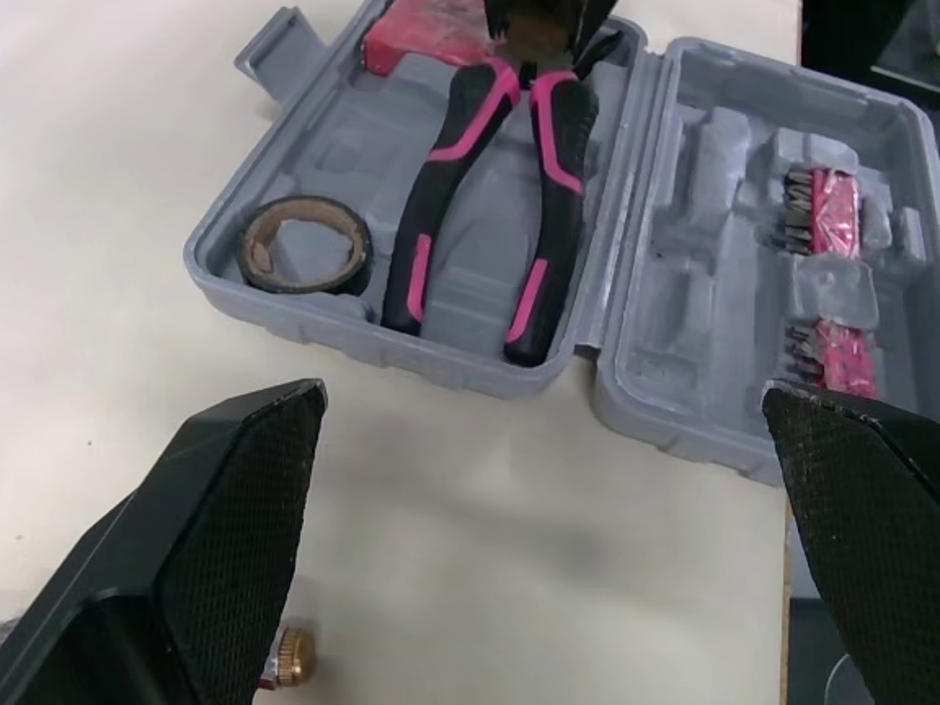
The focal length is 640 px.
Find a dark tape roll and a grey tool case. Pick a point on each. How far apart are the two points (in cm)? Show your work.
Dark tape roll: at (309, 209), depth ≈ 21.5 cm
Grey tool case: at (686, 299), depth ≈ 21.8 cm
Difference in the image plane ≈ 13.1 cm
Depth difference = 21.8 - 21.5 = 0.3 cm
Straight-line distance = √(difference in the image plane² + depth difference²) = √(13.1² + 0.3²) = 13.1 cm
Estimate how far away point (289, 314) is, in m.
0.188
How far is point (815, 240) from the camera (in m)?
0.229
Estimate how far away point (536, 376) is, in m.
0.183
